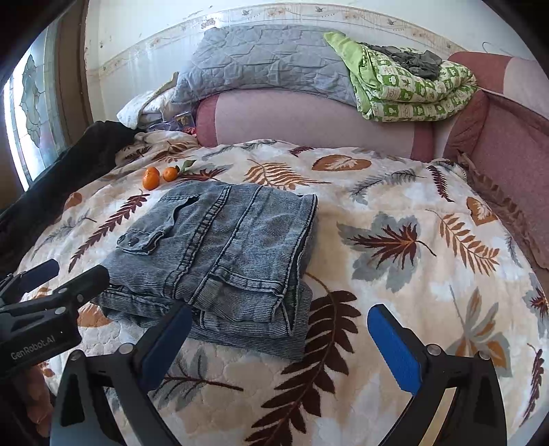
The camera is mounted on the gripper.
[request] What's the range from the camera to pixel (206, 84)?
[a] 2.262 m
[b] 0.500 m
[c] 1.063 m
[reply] b
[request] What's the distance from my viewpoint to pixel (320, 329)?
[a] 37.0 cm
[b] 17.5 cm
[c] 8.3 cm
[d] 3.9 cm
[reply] b
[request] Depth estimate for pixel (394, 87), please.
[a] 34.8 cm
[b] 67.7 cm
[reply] a
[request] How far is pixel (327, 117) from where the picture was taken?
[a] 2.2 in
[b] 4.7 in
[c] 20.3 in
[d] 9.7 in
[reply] c
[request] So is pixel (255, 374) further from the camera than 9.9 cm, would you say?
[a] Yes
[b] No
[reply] a
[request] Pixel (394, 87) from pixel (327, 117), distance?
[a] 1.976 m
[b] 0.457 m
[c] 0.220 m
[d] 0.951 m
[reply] c
